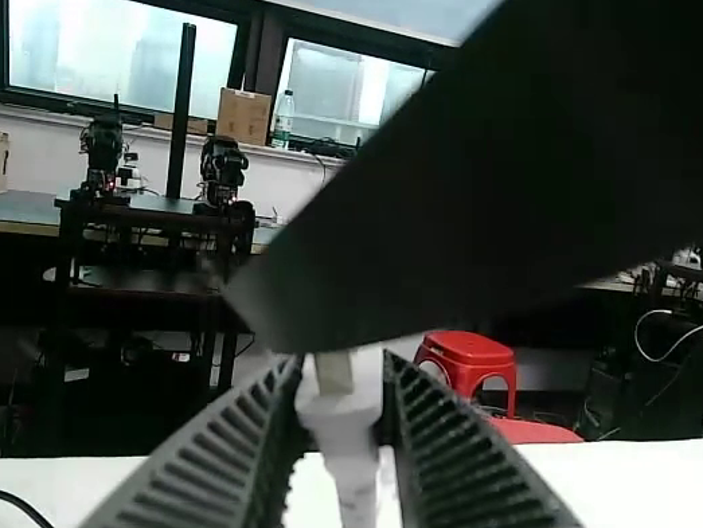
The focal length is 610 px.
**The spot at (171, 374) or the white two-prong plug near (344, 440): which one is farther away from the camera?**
spot at (171, 374)

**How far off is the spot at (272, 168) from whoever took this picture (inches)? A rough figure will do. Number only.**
82

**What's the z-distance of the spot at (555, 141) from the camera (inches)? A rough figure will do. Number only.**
3

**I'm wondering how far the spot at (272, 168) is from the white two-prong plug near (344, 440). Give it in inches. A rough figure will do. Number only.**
79

